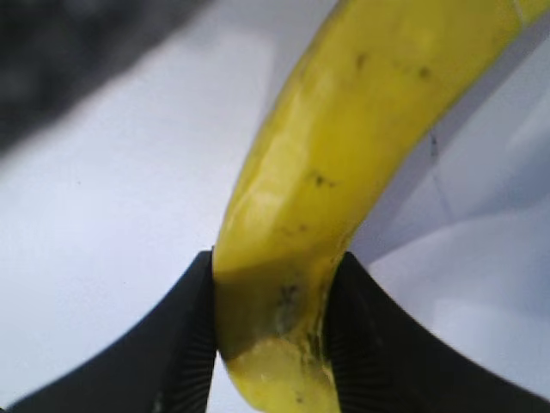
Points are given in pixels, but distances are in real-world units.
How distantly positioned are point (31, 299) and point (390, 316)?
0.17 meters

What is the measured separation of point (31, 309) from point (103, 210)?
0.07 m

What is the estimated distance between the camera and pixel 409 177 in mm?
143

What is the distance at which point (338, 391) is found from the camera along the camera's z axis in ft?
0.34

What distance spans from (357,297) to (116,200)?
0.343ft

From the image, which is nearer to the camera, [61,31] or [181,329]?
[181,329]

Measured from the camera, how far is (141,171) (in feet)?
0.50

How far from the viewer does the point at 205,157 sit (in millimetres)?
144

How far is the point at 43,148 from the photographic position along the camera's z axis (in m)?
0.16

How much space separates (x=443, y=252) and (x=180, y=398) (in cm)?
11.1

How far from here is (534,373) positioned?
0.16 m

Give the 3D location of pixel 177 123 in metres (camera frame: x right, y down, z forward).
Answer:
(-0.033, -0.023, 0.142)

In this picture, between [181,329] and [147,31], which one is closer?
[181,329]

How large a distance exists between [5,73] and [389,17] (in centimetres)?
13.7

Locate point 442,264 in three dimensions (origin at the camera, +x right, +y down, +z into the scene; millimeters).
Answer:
(59, 26, 152)

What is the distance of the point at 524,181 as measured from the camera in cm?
13.7

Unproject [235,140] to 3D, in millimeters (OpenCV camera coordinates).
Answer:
(-14, -17, 140)

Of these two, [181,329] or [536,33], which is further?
[536,33]

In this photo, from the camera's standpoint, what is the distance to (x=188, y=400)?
0.07m

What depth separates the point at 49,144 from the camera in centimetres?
15.6

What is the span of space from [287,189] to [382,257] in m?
0.09
